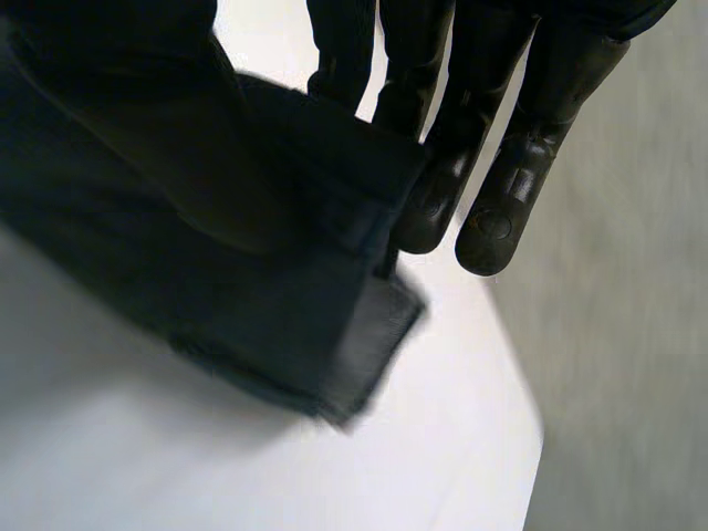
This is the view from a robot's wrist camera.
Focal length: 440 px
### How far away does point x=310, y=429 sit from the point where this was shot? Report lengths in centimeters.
About 39.9 cm

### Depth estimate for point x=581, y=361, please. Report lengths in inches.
About 24.1 in

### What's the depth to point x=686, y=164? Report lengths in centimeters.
About 51.5 cm

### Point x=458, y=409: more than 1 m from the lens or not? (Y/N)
N

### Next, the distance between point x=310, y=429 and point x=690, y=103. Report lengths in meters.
About 0.561 m

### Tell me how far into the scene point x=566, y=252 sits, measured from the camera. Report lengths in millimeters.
About 599 mm

